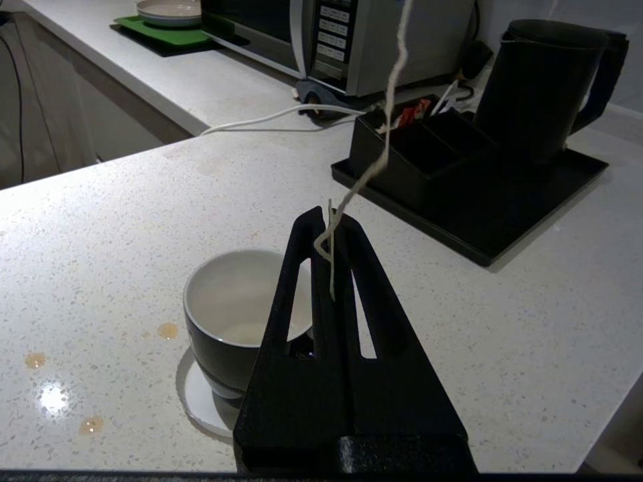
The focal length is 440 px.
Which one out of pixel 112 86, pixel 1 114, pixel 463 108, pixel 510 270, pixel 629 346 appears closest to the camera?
pixel 629 346

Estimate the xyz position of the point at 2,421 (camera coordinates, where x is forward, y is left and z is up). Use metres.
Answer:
(0.294, 0.230, -0.130)

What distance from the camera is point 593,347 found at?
41.3 centimetres

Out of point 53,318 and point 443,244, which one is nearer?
point 53,318

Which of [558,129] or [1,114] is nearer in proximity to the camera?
[558,129]

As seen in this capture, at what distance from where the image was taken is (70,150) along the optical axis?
1595mm

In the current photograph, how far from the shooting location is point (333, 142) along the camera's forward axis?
68.4 centimetres

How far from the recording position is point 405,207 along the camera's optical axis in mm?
530

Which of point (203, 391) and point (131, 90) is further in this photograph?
point (131, 90)

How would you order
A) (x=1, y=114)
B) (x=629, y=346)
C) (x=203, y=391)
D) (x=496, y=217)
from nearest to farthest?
(x=203, y=391) < (x=629, y=346) < (x=496, y=217) < (x=1, y=114)

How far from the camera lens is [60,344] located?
349mm

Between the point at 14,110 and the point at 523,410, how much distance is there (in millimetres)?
1759

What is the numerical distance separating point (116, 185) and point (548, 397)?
51.4 centimetres

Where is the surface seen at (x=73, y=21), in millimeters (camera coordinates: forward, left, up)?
(1134, 669, 594)

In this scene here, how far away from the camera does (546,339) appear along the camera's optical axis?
415mm

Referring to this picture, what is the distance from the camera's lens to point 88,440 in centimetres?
29.3

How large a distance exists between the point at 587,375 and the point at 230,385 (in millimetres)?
306

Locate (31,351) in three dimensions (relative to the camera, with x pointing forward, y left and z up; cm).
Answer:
(34.1, 23.9, -9.1)

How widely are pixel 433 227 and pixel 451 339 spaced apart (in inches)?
5.87

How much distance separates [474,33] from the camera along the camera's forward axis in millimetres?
907

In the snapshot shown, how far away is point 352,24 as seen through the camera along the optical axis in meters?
0.694

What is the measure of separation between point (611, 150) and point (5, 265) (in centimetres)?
88.7
